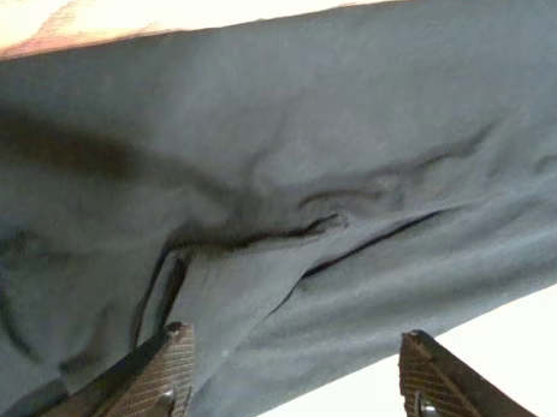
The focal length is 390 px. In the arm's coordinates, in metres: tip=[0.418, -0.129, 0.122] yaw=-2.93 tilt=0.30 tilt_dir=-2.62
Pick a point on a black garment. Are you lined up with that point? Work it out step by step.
Black garment: pixel (390, 159)
Spot straight below the gripper: (232, 190)
Error right in the picture ~ 0.092 m
Error up in the picture ~ 0.011 m
Picture right, in the arm's axes = (cos(yaw), sin(yaw)) = (cos(-2.93), sin(-2.93)) = (-0.978, -0.210)
Picture up, in the arm's axes = (-sin(yaw), cos(yaw)) = (0.210, -0.978)
Move = error right * picture right + error up * picture up = 0.092 * (-0.978, -0.210) + 0.011 * (0.210, -0.978) = (-0.088, -0.030) m
Goal = tip + move = (0.418, -0.129) + (-0.088, -0.030) = (0.330, -0.159) m
Distance to move = sqrt((-0.088)**2 + (-0.030)**2) = 0.093 m
Lined up (within 0.02 m)? 0.093 >= 0.02, so no
